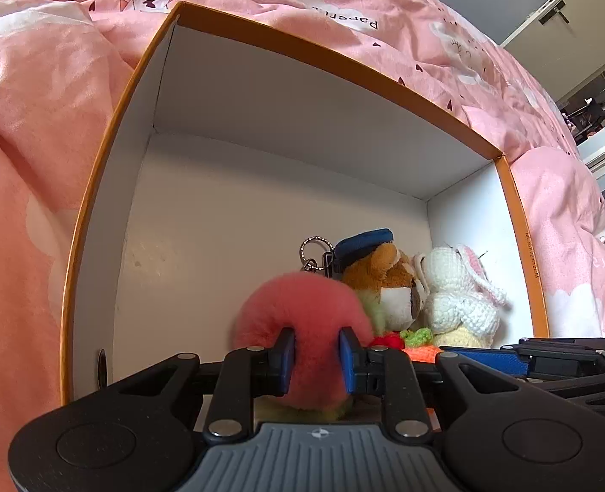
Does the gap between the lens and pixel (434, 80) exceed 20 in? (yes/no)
No

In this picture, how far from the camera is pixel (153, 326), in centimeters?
17.6 cm

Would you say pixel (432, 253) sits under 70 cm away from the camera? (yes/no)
Yes

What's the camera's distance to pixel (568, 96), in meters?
1.618 m

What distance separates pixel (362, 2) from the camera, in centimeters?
46.6 cm

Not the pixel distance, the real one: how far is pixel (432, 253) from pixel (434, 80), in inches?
9.0 in

